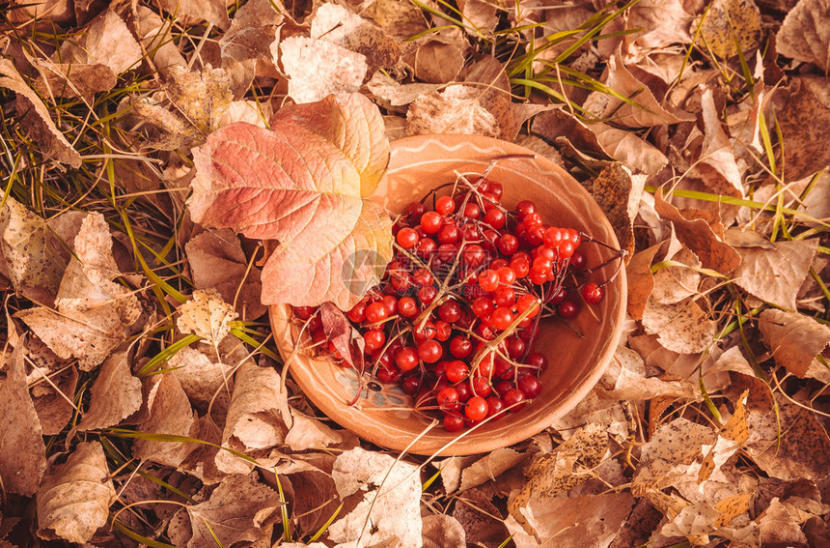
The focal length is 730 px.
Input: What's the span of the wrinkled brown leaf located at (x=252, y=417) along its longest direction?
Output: roughly 44 millimeters
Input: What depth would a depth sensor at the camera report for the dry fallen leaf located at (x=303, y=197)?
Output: roughly 280 millimeters
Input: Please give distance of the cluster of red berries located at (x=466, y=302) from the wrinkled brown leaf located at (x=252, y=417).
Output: roughly 98 millimeters
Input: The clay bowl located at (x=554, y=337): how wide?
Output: roughly 133 millimeters
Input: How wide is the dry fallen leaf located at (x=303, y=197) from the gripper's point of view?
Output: roughly 79 millimeters
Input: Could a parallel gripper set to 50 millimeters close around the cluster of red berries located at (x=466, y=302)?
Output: no
